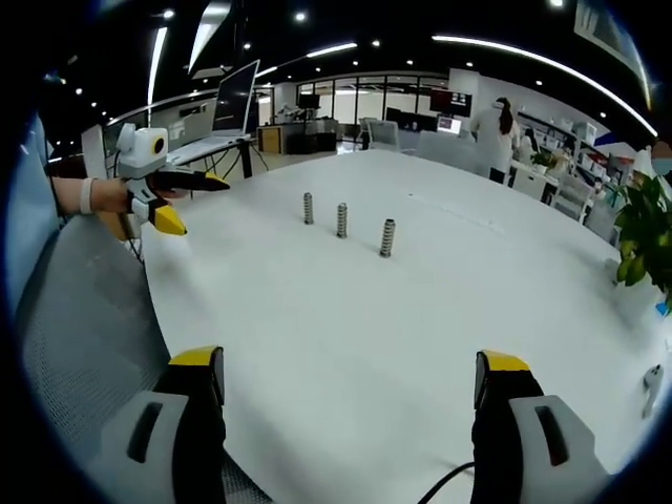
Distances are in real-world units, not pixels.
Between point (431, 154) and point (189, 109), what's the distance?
645.0 centimetres
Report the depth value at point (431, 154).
108.4 centimetres
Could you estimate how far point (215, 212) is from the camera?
45.7 centimetres
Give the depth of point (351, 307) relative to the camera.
25.1 centimetres
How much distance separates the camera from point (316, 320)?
23.3 centimetres
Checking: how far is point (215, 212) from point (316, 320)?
39.5 centimetres
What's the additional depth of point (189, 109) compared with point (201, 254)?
358.5 centimetres
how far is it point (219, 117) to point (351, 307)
82.4 centimetres
